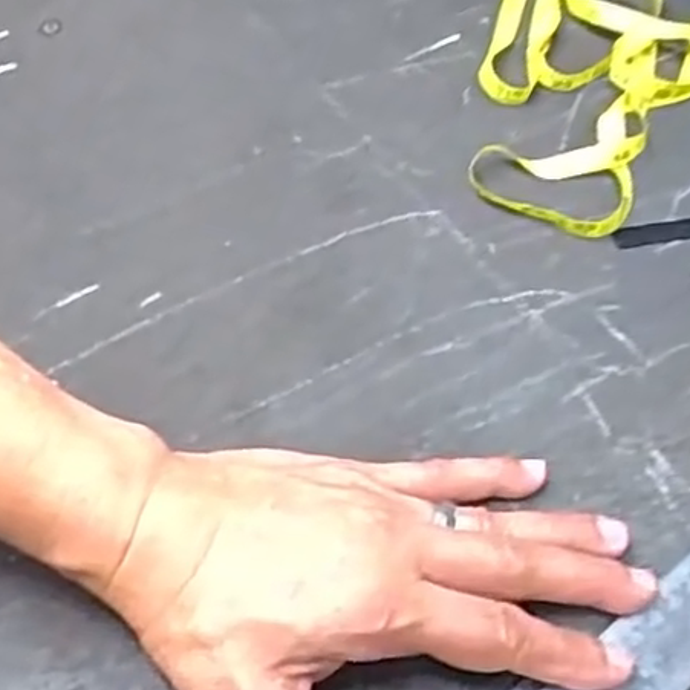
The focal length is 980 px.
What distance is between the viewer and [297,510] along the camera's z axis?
32.3 centimetres

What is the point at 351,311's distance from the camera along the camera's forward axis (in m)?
0.433

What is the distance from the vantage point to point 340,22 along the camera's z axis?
56.6 cm

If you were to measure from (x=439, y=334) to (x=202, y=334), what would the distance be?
10.3cm

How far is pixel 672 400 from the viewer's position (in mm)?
405

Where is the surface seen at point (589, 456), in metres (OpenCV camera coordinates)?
(0.096, 0.044, 0.388)

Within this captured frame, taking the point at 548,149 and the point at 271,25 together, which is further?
the point at 271,25

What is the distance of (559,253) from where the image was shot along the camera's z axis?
45.3 centimetres

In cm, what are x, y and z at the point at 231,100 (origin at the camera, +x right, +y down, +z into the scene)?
(-6.1, -13.3, 52.4)

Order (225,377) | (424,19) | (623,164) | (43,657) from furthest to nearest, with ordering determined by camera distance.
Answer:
1. (424,19)
2. (623,164)
3. (225,377)
4. (43,657)

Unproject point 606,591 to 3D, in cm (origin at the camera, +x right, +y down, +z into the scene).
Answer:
(8.9, 8.4, 34.0)

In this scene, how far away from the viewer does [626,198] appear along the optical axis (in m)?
0.463

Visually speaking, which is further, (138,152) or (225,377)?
(138,152)

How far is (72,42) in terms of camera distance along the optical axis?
55.2 centimetres

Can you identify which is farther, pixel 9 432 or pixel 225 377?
pixel 225 377

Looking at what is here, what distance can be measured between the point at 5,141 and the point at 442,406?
0.271 metres

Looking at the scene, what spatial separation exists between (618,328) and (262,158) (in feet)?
0.641

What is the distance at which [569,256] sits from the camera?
452 millimetres

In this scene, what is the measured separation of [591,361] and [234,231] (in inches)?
6.85

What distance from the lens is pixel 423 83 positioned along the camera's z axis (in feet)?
1.746

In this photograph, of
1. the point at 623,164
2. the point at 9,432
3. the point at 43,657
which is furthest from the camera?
the point at 623,164

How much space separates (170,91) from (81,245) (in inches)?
4.68

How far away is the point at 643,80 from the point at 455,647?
33.7 cm
